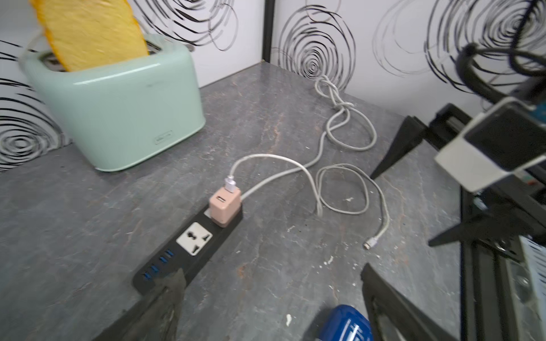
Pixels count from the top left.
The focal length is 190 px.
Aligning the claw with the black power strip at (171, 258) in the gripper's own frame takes 0.126 meters left and 0.113 meters down.
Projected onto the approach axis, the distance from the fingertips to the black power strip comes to 0.108 meters.
